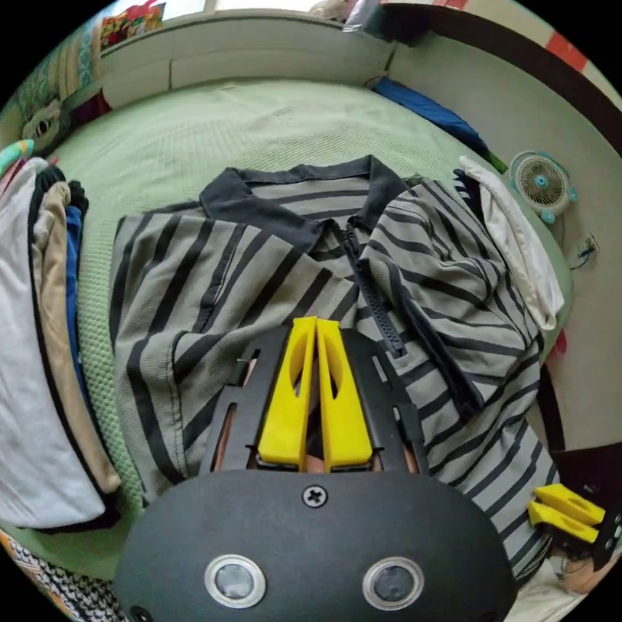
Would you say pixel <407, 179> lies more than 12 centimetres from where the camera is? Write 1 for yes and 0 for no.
1
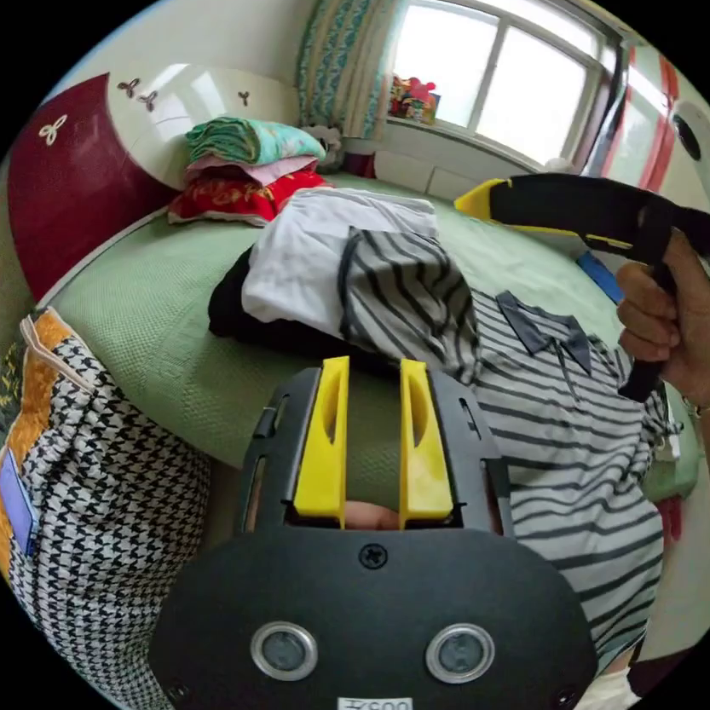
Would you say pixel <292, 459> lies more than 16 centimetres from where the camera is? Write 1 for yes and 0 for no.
0
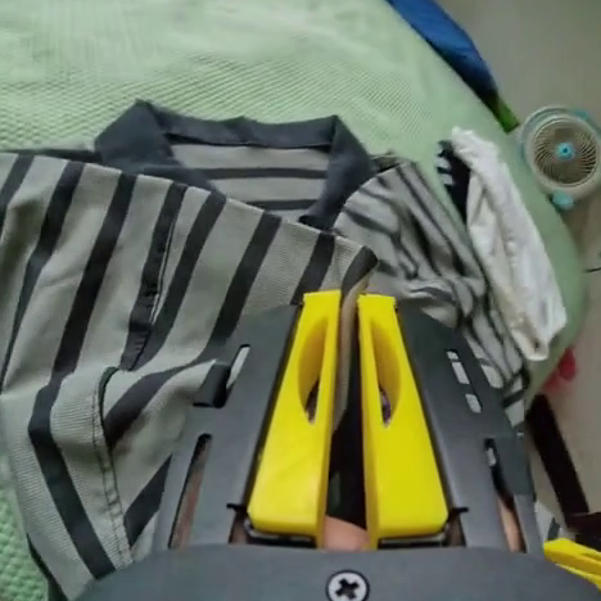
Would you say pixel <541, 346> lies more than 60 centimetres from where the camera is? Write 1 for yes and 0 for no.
0
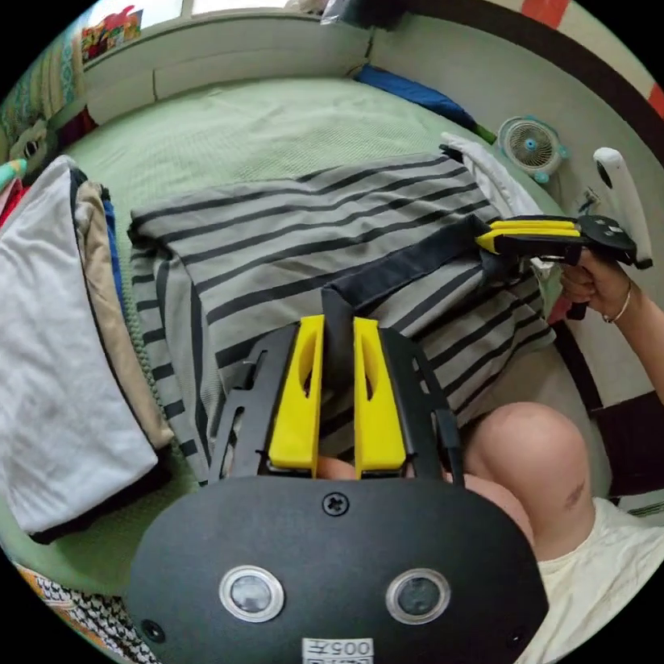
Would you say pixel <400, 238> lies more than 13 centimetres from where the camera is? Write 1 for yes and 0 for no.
1
